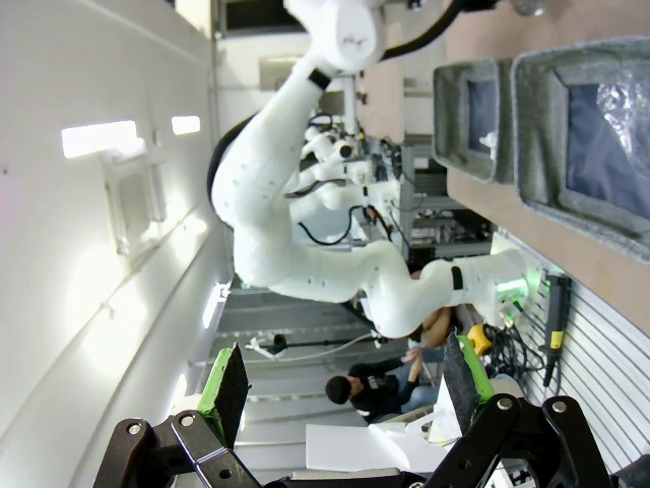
depth of the spot at pixel x=633, y=299 (metres) ... 0.35
depth of the spot at pixel x=397, y=137 (metres) ... 1.72
depth of the spot at pixel x=105, y=200 (metres) ... 2.23
